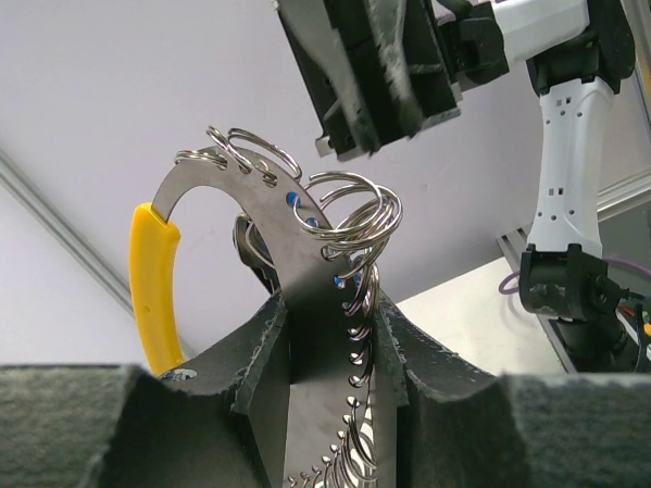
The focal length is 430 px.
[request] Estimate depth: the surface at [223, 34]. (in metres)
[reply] I'd estimate 0.632 m.
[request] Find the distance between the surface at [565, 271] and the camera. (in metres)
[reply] Somewhere near 0.425 m.
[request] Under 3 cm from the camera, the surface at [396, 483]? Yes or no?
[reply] No
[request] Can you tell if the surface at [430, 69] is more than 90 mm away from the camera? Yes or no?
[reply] Yes
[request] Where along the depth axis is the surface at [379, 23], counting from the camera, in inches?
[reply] Depth: 7.0 in.
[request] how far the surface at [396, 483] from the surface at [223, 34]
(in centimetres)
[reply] I get 68.0 cm.
